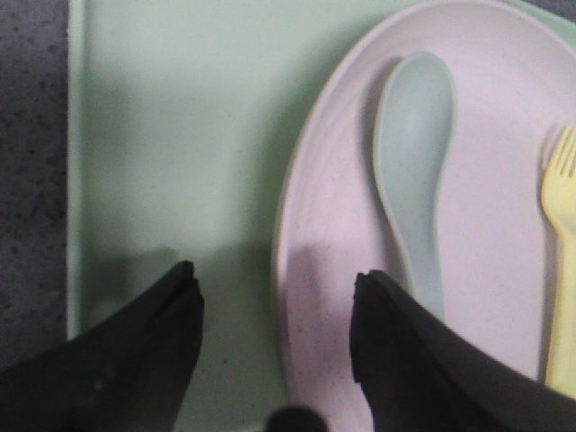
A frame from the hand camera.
**Question:** How far away from the viewer does pixel (6, 33) sit?
**Answer:** Roughly 11.7 cm from the viewpoint.

**Question:** Find the distance between pixel (366, 60) and the camera.
**Answer:** Maybe 16.4 cm.

**Question:** How far is pixel (177, 231) from me, looking through this camera?
**Answer:** The depth is 13.1 cm.

**Question:** Work out how far pixel (145, 65) is from the camera's viewpoint.
**Answer:** About 13.2 cm from the camera.

**Question:** So how far is pixel (537, 392) from pixel (6, 33)?
**Answer:** Close to 14.3 cm.

